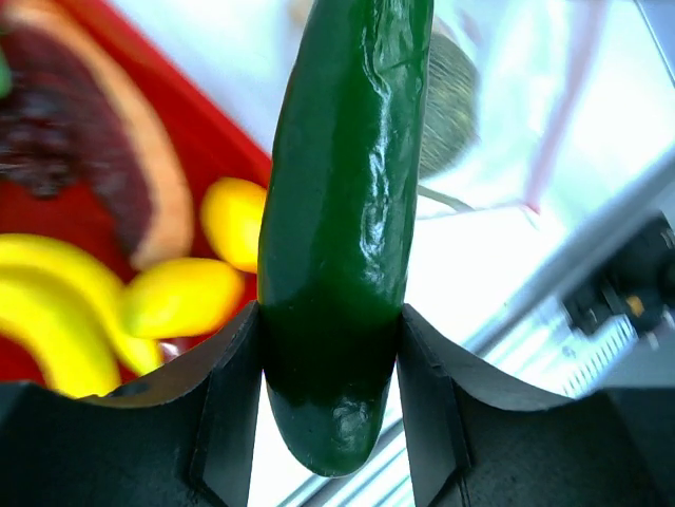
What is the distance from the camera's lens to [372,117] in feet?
0.345

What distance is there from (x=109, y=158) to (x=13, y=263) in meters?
0.114

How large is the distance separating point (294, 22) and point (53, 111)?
23.9 cm

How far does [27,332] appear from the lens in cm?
26.6

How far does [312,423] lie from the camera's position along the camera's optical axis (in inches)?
5.19

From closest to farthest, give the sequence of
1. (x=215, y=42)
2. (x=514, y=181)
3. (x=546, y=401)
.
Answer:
(x=546, y=401), (x=215, y=42), (x=514, y=181)

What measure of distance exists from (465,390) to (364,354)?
57 mm

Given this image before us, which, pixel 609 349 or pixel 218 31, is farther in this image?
pixel 609 349

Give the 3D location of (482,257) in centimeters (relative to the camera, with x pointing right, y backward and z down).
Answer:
(17.0, -48.6, 0.0)

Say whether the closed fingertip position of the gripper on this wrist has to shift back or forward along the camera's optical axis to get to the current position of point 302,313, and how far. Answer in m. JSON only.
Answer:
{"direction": "back", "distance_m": 0.026}

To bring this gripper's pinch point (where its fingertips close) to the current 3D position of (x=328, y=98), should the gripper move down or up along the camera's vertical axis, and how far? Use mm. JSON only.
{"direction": "up", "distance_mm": 60}

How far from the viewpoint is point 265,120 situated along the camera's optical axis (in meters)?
0.410

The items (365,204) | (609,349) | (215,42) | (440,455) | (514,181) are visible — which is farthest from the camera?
(609,349)

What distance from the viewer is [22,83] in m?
0.315

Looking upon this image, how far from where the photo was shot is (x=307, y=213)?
11.5cm

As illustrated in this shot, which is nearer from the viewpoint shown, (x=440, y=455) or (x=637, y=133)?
(x=440, y=455)

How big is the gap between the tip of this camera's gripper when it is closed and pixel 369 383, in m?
0.030

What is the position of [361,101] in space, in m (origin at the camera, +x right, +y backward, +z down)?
(0.006, -0.104, -0.039)

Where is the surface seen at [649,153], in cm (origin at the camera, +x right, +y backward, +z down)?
(42.7, -55.9, -14.3)

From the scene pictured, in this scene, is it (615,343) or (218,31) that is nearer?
(218,31)

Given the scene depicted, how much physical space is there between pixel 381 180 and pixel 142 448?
0.270ft

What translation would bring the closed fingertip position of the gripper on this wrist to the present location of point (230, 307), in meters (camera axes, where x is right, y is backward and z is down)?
(-0.090, -0.200, 0.024)

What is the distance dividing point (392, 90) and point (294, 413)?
4.02 inches

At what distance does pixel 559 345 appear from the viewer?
518 millimetres

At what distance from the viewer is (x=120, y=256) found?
14.20 inches

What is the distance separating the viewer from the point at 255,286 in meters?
0.367

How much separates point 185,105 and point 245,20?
0.451ft
